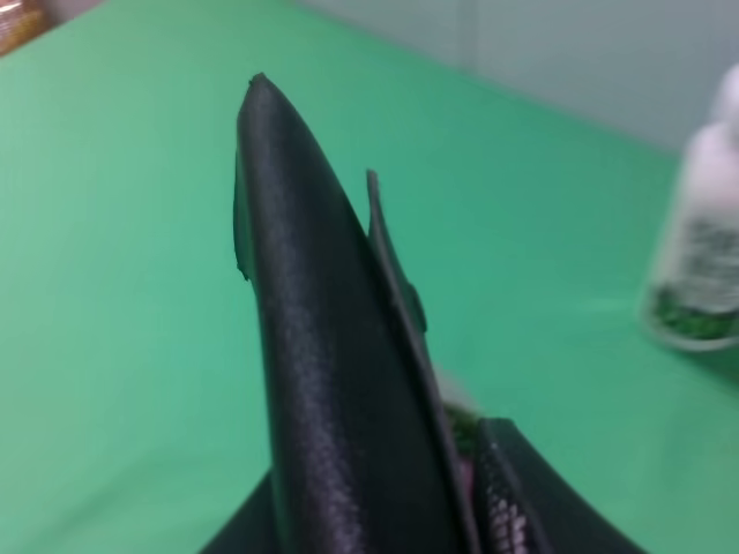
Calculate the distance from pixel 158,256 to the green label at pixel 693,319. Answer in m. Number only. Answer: 0.301
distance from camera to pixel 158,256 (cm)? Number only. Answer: 43.2
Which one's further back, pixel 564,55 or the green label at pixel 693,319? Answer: pixel 564,55
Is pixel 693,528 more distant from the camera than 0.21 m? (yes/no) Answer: yes
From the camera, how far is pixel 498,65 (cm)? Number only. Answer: 47.8
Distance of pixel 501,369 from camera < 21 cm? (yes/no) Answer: no
